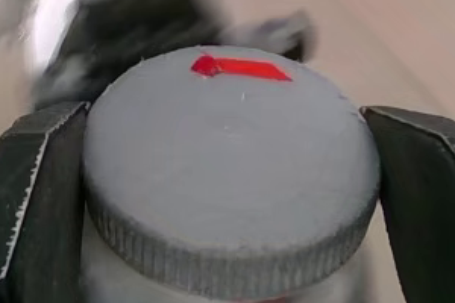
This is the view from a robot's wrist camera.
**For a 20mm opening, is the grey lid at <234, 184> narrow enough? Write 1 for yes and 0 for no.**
0

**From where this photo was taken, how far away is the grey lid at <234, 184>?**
86mm

